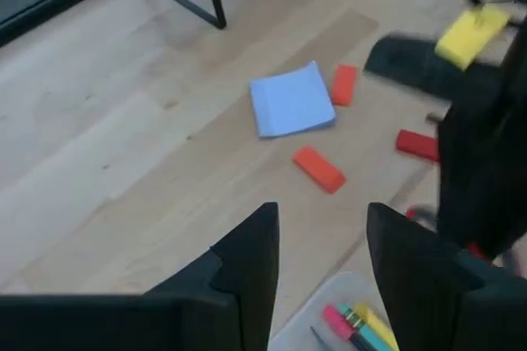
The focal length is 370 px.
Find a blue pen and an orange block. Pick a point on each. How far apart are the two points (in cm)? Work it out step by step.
Blue pen: at (368, 334), depth: about 25.0 cm
Orange block: at (309, 160), depth: about 33.7 cm
Offset in the image plane: about 12.3 cm
Depth offset = 33.7 - 25.0 = 8.7 cm
Total distance = sqrt(offset in the image plane^2 + depth offset^2) = sqrt(12.3^2 + 8.7^2) = 15.1 cm
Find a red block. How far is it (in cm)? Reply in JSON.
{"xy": [416, 143], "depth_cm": 33.9}
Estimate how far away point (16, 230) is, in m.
0.327
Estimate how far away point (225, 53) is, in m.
0.427
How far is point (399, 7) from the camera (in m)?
0.448
